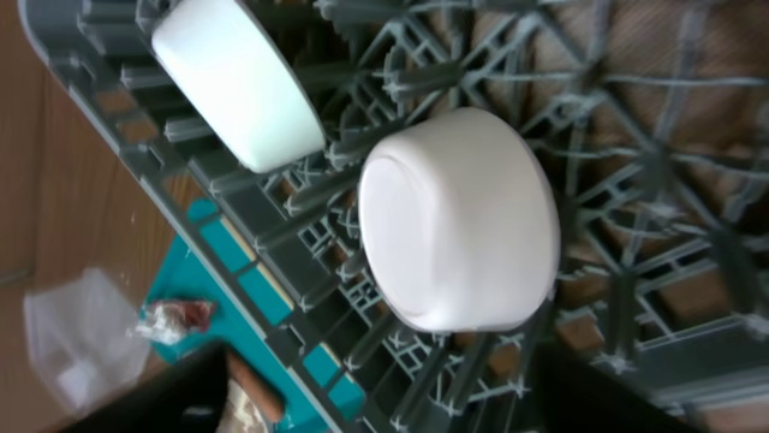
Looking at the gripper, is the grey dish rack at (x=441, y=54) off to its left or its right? Right, I think.
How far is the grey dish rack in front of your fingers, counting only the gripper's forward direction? 0.18 meters ahead.
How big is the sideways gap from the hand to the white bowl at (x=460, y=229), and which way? Best guess: 0.03 meters right.
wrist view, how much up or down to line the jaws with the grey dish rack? 0.06 meters up in the wrist view.
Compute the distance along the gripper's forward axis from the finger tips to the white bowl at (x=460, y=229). Approximately 0.08 meters.
